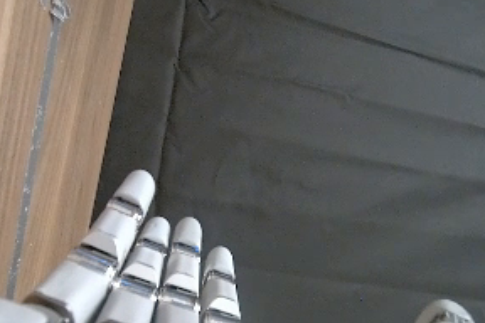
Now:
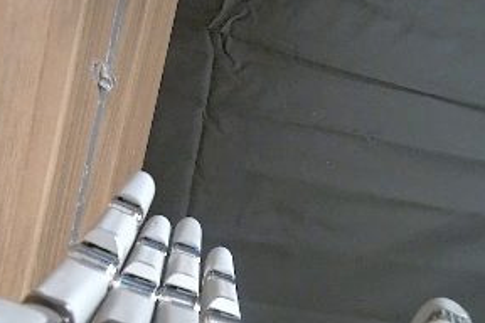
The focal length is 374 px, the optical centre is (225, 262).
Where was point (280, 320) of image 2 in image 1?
[255, 283]
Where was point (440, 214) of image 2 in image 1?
[416, 176]
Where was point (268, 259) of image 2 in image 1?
[243, 221]
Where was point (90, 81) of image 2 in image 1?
[38, 6]
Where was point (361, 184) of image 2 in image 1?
[338, 144]
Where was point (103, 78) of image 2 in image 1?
[55, 5]
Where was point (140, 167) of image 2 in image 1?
[108, 121]
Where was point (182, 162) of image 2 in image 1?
[153, 117]
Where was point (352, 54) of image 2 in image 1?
[332, 5]
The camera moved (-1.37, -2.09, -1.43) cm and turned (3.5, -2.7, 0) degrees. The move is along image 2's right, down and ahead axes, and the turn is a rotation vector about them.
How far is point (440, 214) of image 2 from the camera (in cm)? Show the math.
Same point in image 1: (416, 176)
Lens distortion: small, but non-square pixels can throw off triangulation
Depth by eye ≈ 66.9 cm
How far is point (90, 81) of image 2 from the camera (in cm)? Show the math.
Same point in image 1: (38, 6)
Lens distortion: small, but non-square pixels can throw off triangulation
Depth by eye ≈ 31.9 cm
